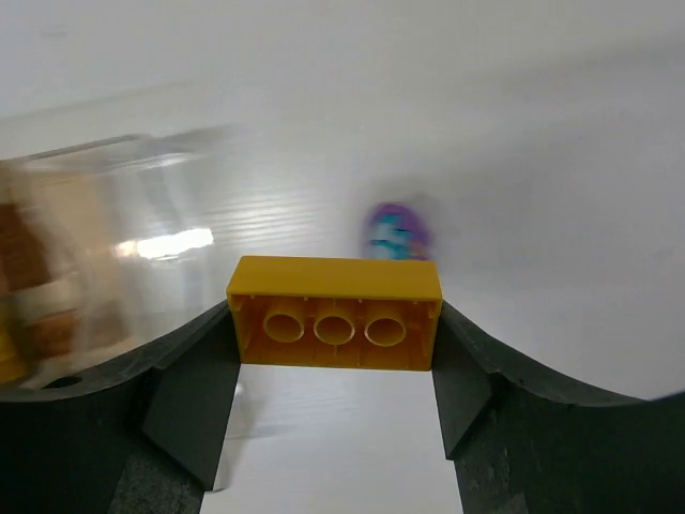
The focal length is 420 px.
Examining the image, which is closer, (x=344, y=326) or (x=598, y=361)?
(x=344, y=326)

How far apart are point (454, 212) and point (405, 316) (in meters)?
0.190

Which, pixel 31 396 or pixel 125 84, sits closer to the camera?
pixel 31 396

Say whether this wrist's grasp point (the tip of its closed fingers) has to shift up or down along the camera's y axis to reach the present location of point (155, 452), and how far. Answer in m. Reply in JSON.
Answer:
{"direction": "down", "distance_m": 0.020}

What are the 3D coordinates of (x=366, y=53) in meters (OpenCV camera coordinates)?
(0.010, -0.139, 0.288)

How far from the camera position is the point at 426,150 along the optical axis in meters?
0.297

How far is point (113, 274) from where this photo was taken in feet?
1.061

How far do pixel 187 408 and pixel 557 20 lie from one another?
31.8 cm

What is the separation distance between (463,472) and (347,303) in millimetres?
55

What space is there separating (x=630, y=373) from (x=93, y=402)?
0.365 metres

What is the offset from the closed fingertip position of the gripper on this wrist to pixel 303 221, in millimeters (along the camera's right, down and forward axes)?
(-30, -43, 161)

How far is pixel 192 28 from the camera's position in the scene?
0.291 m

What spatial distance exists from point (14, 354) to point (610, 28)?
0.469 m

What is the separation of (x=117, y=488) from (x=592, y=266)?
1.051 feet

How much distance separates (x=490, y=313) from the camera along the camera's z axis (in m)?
0.315

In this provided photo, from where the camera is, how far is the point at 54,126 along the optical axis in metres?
0.308

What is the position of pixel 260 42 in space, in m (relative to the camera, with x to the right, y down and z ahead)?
(-0.064, -0.147, 0.290)

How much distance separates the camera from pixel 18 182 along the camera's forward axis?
0.309 meters

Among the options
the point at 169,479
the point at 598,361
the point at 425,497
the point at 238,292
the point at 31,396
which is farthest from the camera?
the point at 425,497

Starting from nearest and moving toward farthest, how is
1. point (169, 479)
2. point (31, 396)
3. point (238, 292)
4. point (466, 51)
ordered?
point (31, 396) < point (169, 479) < point (238, 292) < point (466, 51)

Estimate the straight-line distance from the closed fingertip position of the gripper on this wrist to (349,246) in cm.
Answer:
16.5

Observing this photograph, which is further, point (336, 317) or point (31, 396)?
point (336, 317)

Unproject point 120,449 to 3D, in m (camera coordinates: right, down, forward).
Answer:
(-0.038, 0.032, 0.069)

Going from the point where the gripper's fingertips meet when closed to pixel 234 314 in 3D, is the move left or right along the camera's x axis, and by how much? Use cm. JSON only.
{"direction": "left", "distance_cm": 3.0}

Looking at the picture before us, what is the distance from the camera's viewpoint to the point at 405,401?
33.0 cm

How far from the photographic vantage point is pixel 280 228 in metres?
0.312

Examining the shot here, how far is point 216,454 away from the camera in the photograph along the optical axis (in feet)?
0.377
